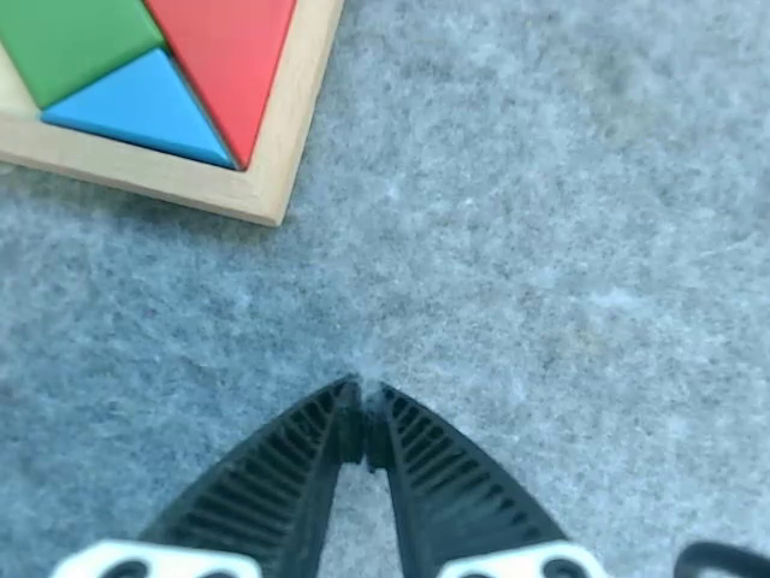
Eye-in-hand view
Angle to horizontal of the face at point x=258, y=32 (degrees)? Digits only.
1

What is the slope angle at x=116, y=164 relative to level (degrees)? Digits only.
0

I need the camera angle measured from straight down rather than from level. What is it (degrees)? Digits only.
8

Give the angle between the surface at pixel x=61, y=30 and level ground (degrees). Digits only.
1

